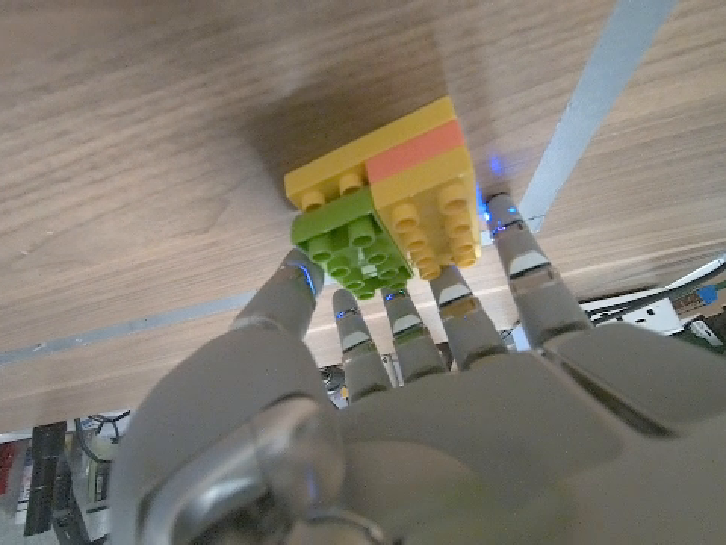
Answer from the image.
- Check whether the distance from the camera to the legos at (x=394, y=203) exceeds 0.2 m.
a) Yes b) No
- b
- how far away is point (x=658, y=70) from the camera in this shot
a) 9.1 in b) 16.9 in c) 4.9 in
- c
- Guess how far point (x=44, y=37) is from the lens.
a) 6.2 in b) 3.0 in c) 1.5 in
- b
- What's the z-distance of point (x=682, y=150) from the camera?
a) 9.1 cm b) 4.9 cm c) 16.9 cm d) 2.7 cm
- c
